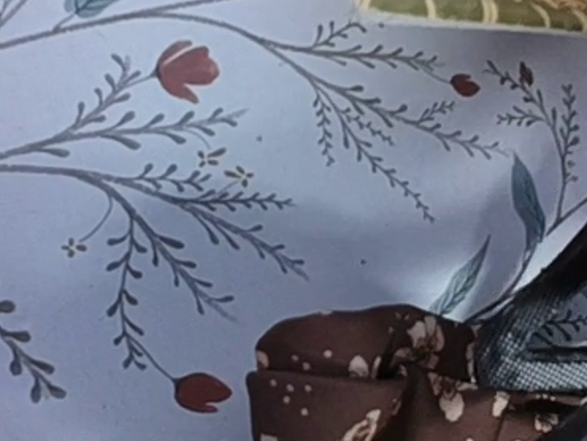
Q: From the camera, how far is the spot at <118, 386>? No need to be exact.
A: About 11 centimeters from the camera.
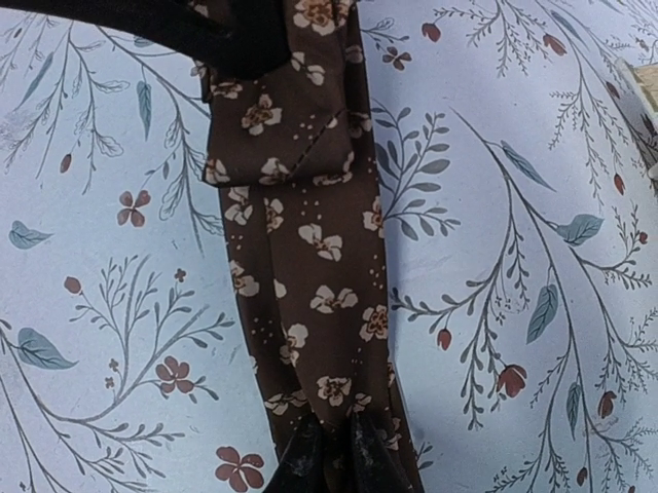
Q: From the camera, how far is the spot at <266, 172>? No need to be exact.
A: About 8 centimeters from the camera.
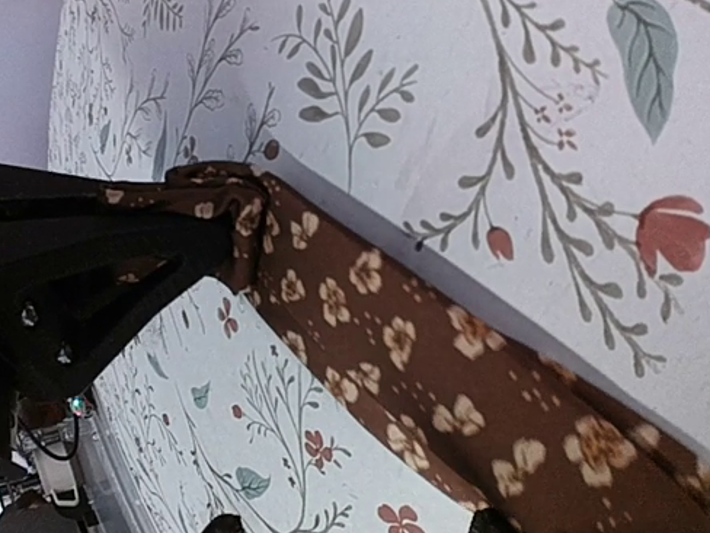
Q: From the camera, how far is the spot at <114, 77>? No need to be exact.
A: About 26 centimeters from the camera.
